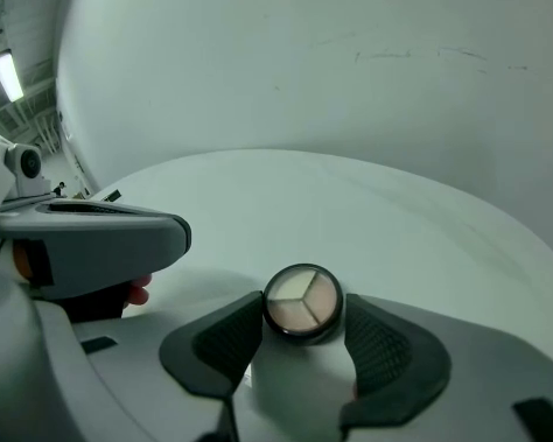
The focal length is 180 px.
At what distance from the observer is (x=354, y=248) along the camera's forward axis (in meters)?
0.14

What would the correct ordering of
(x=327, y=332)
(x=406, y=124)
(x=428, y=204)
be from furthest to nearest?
(x=406, y=124) → (x=428, y=204) → (x=327, y=332)

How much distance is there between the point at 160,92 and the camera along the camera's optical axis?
0.44 meters

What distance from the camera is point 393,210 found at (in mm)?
162

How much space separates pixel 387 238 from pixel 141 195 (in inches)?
19.21

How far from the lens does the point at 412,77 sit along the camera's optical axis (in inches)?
6.99

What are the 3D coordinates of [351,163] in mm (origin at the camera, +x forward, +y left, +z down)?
(260, -120, -93)

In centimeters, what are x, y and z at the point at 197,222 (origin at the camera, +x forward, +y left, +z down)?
(23.2, 10.5, 0.2)

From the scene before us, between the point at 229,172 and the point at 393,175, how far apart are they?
288 millimetres

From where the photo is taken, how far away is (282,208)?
0.691 feet

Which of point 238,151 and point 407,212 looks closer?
point 407,212

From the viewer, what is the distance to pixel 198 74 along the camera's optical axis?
0.35m

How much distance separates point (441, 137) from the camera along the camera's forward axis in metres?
0.21

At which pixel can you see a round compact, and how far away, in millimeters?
(301, 301), 97 millimeters

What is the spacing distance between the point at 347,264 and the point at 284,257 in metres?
0.06

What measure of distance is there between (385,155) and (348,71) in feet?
0.55

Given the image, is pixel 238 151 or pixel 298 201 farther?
pixel 238 151

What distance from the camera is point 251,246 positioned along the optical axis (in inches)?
6.92
